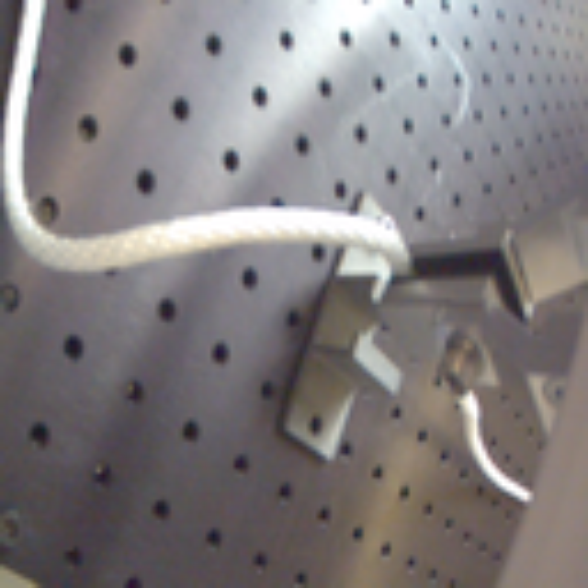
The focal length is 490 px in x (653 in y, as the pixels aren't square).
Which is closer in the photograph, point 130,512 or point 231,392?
point 130,512

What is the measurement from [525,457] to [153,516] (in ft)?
0.904

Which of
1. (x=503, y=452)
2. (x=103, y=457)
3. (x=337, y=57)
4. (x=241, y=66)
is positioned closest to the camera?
(x=103, y=457)

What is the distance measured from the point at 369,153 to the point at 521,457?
0.214m

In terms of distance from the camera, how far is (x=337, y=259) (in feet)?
0.696

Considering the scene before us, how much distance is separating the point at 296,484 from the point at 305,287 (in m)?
0.064

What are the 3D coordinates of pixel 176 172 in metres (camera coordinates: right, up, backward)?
(-0.044, 0.034, -0.168)

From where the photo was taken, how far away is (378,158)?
226mm

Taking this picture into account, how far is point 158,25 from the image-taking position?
0.161 metres

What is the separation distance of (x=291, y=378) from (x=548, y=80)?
298mm

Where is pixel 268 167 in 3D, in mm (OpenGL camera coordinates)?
(-12, 39, -191)

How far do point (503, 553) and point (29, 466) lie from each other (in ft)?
1.031

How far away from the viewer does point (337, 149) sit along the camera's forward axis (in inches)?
8.32

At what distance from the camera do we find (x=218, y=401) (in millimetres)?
181

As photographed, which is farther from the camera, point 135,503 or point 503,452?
point 503,452

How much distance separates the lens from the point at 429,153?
9.77 inches

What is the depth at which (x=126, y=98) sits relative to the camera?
0.156 metres

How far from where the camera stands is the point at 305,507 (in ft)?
0.679

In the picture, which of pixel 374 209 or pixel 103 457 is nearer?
pixel 103 457

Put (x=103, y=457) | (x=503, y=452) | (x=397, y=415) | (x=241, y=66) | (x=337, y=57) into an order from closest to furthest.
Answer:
(x=103, y=457)
(x=241, y=66)
(x=337, y=57)
(x=397, y=415)
(x=503, y=452)

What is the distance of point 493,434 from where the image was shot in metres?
0.297

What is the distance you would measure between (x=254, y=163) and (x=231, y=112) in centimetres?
1.8

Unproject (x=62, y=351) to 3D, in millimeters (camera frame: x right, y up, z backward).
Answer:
(-78, -13, -146)
